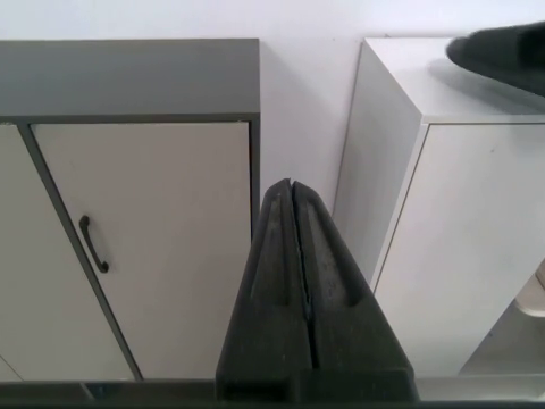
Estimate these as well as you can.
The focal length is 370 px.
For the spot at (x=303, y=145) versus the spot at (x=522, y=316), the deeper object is the spot at (x=522, y=316).
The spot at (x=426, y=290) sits 620 millimeters from the camera.
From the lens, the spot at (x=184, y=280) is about 566 millimeters away.
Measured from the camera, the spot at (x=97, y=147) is 417 millimeters away.
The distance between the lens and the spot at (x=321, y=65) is 645 millimeters.
